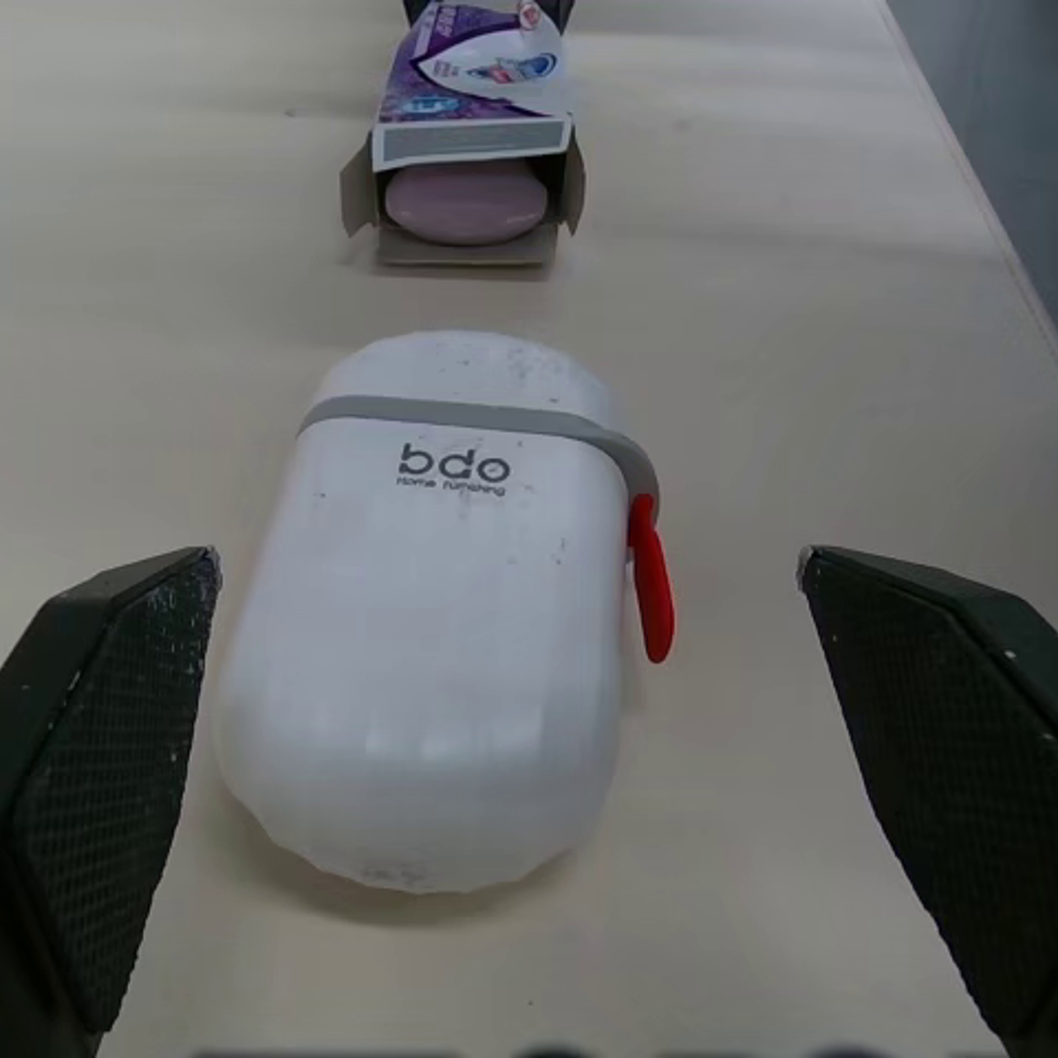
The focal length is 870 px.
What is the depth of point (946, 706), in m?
0.075
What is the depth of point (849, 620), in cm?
9.3
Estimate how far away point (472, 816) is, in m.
0.118
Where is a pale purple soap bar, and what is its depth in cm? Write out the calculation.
Position in the image: (479, 206)
Edge pixels: (387, 209), (547, 201)
Apparent size = √((547 − 387)² + (209 − 201)²) = 160 px
Actual size ≈ 4.7 cm
Depth = focal length × actual size ÷ apparent size = 870 × 4.7 ÷ 160 = 25.6 cm
